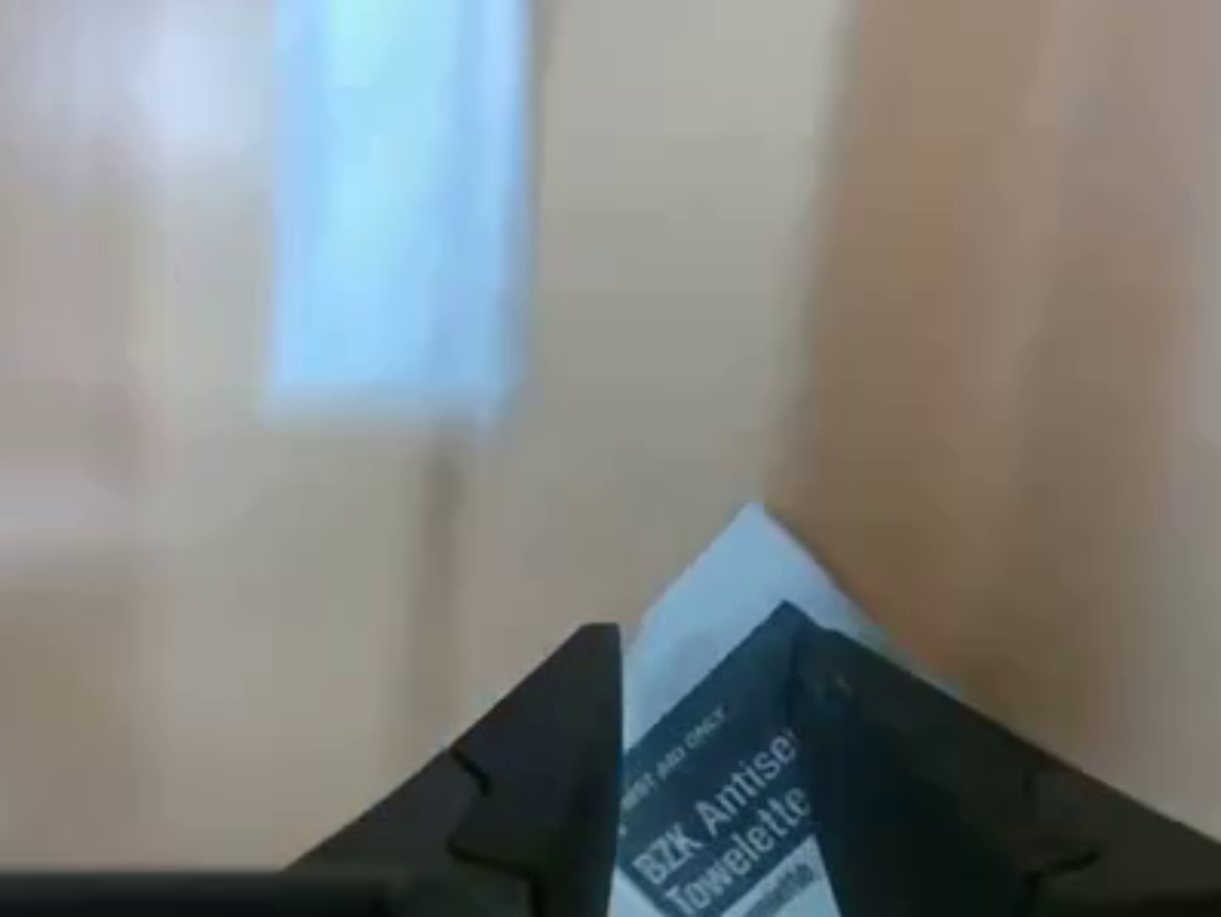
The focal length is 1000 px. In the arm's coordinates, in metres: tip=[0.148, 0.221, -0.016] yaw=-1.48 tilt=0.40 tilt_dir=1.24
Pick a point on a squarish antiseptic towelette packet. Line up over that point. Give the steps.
Squarish antiseptic towelette packet: pixel (747, 814)
Spot straight below the gripper: (717, 664)
Offset right in the picture ≈ 0.006 m
Offset up in the picture ≈ -0.013 m
Picture right, in the arm's axes = (cos(yaw), sin(yaw)) = (cos(-1.48), sin(-1.48)) = (0.091, -0.996)
Picture up, in the arm's axes = (-sin(yaw), cos(yaw)) = (0.996, 0.091)
Move = offset right × picture right + offset up × picture up = 0.006 × (0.091, -0.996) + (-0.013) × (0.996, 0.091) = (-0.012, -0.007) m
Target = tip + move = (0.148, 0.221) + (-0.012, -0.007) = (0.136, 0.214) m
Distance to move = √((-0.012)² + (-0.007)²) = 0.014 m
Lined up already (within 0.02 m)? 0.014 < 0.02, so yes
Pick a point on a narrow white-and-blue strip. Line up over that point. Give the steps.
Narrow white-and-blue strip: pixel (397, 167)
Spot straight below the gripper: (717, 664)
Offset right in the picture ≈ -0.032 m
Offset up in the picture ≈ 0.053 m
Picture right, in the arm's axes = (cos(yaw), sin(yaw)) = (cos(-1.48), sin(-1.48)) = (0.091, -0.996)
Picture up, in the arm's axes = (-sin(yaw), cos(yaw)) = (0.996, 0.091)
Move = offset right × picture right + offset up × picture up = -0.032 × (0.091, -0.996) + 0.053 × (0.996, 0.091) = (0.050, 0.037) m
Target = tip + move = (0.148, 0.221) + (0.050, 0.037) = (0.198, 0.258) m
Distance to move = √(0.050² + 0.037²) = 0.062 m
Lined up already (within 0.02 m)? 0.062 ≥ 0.02, so no
